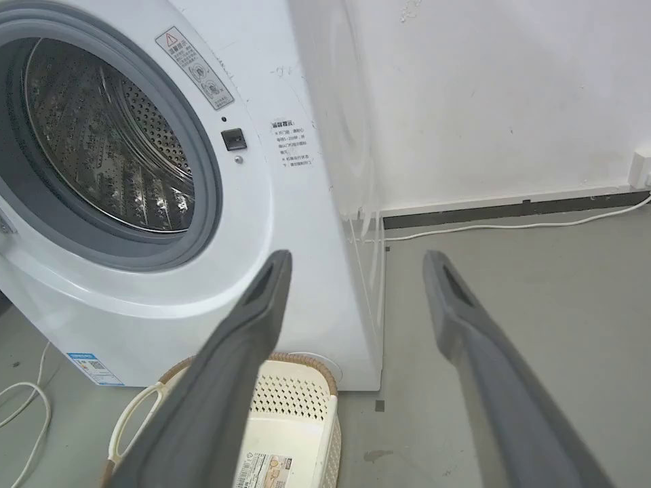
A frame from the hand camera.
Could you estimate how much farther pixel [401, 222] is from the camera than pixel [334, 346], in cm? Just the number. 46.0
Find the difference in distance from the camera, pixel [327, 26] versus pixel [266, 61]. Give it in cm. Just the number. 11.4
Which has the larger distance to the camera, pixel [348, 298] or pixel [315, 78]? pixel [348, 298]
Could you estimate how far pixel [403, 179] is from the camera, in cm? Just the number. 88.8
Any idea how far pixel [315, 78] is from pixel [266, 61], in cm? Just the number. 5.0
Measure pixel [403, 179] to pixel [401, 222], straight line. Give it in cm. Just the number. 13.6
